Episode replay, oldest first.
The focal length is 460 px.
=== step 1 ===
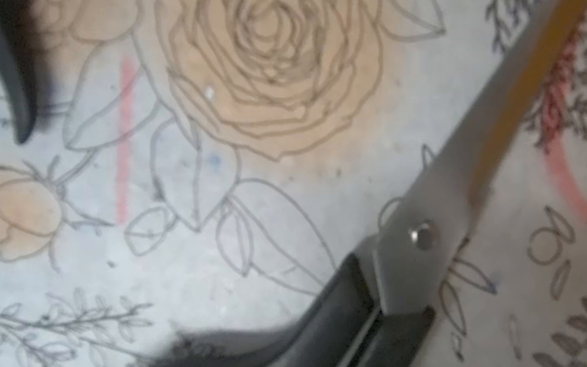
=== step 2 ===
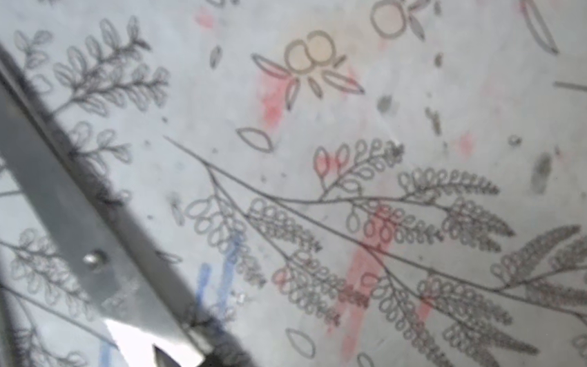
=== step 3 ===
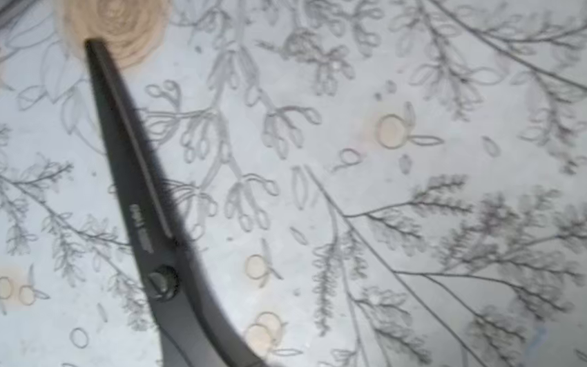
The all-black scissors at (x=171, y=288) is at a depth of 14 centimeters.
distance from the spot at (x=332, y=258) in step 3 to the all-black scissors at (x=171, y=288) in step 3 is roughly 5 centimeters
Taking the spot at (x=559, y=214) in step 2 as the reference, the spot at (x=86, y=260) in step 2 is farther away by 2 centimeters.
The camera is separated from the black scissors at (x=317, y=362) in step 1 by 8 centimeters.
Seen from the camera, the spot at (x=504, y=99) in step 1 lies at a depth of 7 centimeters.
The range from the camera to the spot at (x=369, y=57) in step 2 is 8 centimeters.
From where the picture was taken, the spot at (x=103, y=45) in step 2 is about 9 centimeters away.
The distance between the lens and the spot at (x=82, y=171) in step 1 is 9 centimeters.
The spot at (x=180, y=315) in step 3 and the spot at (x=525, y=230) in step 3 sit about 10 centimeters from each other.
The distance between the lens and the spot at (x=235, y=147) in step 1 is 8 centimeters.
